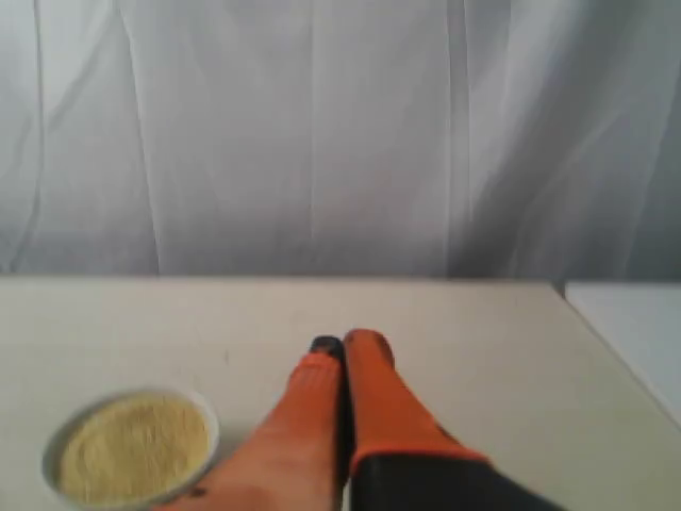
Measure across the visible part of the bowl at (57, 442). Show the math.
Real size ≈ 12.6 cm
Edges: (45, 448), (217, 448)
Size in the image = 217 − 45 = 172 px
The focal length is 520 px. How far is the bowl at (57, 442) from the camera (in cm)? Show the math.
Distance = focal length × real size ÷ size in the image = 520 × 12.6 ÷ 172 = 38.1 cm
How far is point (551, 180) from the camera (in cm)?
80.0
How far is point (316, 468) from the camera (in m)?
0.069
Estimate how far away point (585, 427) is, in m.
0.511
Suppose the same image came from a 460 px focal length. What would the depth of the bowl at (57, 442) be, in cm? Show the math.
Distance = focal length × real size ÷ size in the image = 460 × 12.6 ÷ 172 = 33.7 cm
